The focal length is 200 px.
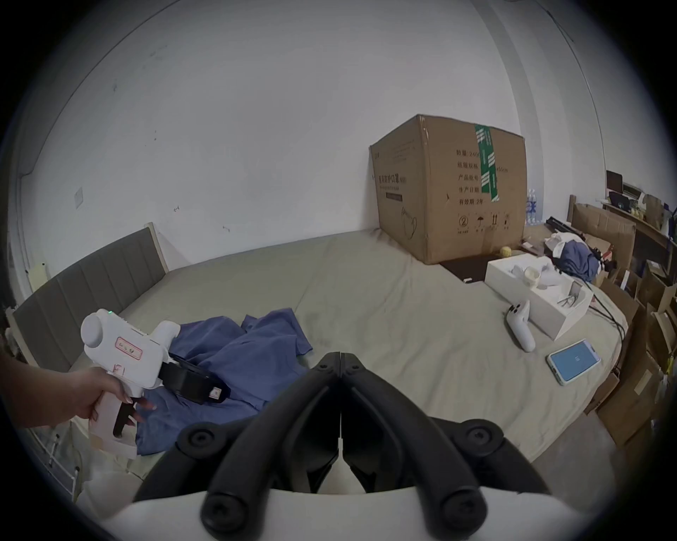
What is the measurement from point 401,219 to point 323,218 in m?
0.503

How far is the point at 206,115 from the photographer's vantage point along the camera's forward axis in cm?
78.6

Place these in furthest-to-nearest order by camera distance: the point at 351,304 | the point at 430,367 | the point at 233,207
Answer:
the point at 233,207, the point at 351,304, the point at 430,367

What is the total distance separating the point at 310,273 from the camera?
0.695 m

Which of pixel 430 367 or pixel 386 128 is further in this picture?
pixel 386 128

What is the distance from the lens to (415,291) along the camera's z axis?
50.5cm

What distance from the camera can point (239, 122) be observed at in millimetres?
855

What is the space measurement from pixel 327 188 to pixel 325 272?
0.617 meters

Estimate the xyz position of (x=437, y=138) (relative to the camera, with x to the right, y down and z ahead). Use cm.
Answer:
(30.1, -40.1, 47.5)

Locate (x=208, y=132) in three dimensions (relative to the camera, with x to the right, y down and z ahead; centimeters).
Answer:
(-77.0, -82.5, 83.8)

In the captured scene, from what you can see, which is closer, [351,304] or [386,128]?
[351,304]

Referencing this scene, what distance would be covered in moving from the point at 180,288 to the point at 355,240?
0.907 m

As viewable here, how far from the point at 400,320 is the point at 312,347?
0.632 ft

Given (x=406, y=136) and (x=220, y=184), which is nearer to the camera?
(x=406, y=136)

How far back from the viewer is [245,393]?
0.848ft

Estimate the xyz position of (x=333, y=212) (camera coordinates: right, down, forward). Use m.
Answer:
(-0.028, -0.341, 1.142)

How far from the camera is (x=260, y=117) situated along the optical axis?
0.861 meters

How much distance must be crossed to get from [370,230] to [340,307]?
2.498ft

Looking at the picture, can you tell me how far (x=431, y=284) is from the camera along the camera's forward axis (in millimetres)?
523

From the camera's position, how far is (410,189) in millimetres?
654

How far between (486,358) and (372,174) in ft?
3.548

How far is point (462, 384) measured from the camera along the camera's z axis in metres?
0.243

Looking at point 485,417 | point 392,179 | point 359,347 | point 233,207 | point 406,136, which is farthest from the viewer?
point 233,207
